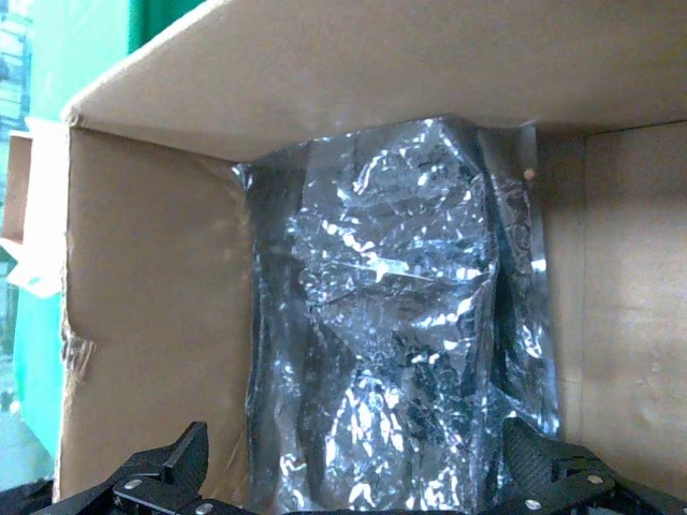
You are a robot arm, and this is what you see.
<question>How far from the camera would you say the surface at <38, 70> is?
(A) 64.3cm
(B) 31.0cm
(C) 92.6cm
(D) 44.6cm</question>
<answer>C</answer>
<question>What's the camera's distance to the surface at <492, 376>?
(A) 4.3cm
(B) 18.9cm
(C) 39.6cm
(D) 9.0cm</question>
<answer>B</answer>
<question>How far away does the surface at <275, 130> sit from the point where this was shot?
(A) 33.7cm
(B) 20.4cm</question>
<answer>B</answer>
<question>Where along the depth axis is the surface at <557, 421>, counting from the camera?
(A) 29.1cm
(B) 18.8cm</question>
<answer>B</answer>
<question>camera to the surface at <42, 498> distance pls
(A) 232.7cm
(B) 113.5cm</question>
<answer>B</answer>
<question>The surface at <586, 89> — depth?
(A) 29.5cm
(B) 14.8cm</question>
<answer>B</answer>
<question>How much distance separates the camera from the surface at <369, 462>?
(A) 35.4cm
(B) 19.7cm</question>
<answer>B</answer>
